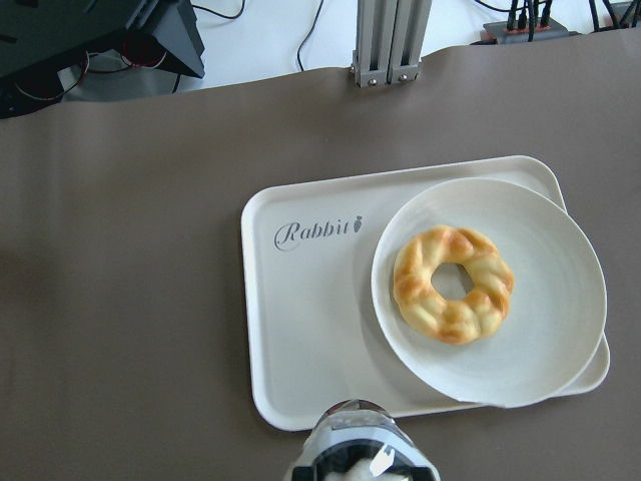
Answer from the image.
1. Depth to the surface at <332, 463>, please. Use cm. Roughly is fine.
approx. 22 cm
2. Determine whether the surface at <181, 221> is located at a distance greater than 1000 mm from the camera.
no
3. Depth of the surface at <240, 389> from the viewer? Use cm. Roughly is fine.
approx. 41 cm
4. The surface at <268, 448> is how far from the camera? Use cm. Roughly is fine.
approx. 40 cm
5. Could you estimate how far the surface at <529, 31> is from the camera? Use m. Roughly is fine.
approx. 0.59 m
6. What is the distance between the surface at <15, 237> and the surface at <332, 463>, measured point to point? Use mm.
approx. 415 mm
